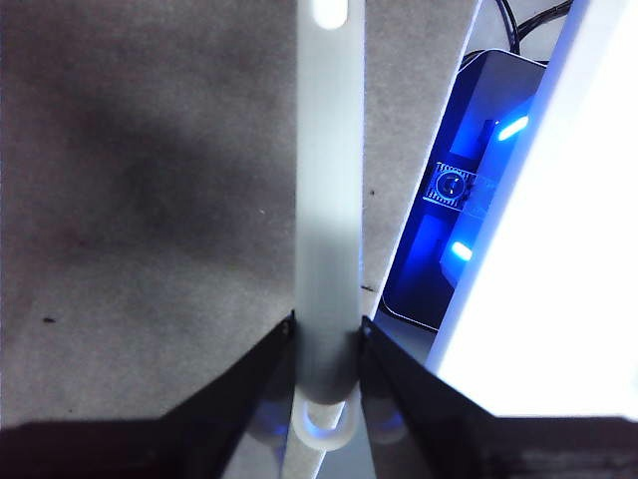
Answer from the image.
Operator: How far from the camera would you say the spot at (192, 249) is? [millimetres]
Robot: It's about 226mm away.
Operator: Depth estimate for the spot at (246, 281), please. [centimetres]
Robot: The depth is 22.8cm.
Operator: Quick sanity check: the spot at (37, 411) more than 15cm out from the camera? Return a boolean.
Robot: true
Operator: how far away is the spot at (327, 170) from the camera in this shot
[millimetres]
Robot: Roughly 113mm.
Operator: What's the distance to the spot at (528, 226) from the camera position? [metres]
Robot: I'd estimate 0.223m.
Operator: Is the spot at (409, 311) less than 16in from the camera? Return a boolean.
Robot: false
